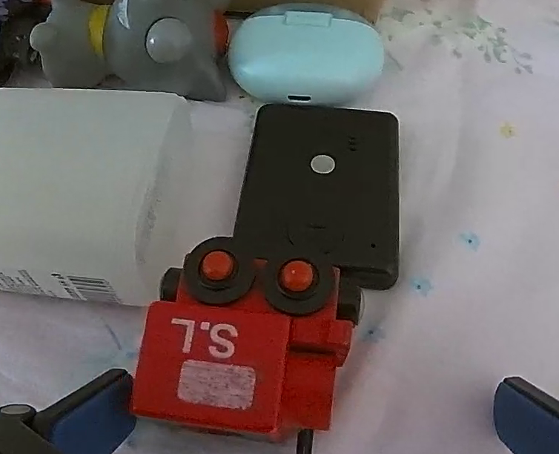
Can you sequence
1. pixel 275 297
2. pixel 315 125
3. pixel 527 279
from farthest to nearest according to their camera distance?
pixel 315 125 > pixel 527 279 > pixel 275 297

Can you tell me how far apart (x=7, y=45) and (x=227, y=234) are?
12.6cm

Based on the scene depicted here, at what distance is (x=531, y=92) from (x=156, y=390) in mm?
184

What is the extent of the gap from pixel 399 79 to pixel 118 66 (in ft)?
0.356

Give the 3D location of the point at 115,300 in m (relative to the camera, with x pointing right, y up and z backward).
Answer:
(-0.047, -0.021, -0.153)

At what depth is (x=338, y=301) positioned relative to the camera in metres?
0.140

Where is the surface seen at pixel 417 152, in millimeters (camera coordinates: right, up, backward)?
(49, 27, -192)

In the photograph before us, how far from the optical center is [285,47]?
0.195 meters

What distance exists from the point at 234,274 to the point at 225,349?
0.020m

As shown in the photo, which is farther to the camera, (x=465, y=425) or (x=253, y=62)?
(x=253, y=62)

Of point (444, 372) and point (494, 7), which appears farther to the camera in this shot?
point (494, 7)

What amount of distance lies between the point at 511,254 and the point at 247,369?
0.316 ft

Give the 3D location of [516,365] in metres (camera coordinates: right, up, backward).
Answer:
(0.069, -0.040, -0.148)

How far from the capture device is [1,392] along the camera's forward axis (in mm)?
151

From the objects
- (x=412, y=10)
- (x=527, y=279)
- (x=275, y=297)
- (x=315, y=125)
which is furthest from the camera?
(x=412, y=10)

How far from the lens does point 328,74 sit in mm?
192

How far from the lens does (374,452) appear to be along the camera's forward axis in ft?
0.453

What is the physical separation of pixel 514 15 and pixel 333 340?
0.195m

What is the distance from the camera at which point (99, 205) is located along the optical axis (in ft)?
0.458

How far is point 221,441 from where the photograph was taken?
14.2cm

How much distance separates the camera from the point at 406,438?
0.140 meters

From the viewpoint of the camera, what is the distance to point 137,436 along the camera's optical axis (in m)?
0.143

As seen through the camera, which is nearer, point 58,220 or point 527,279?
point 58,220
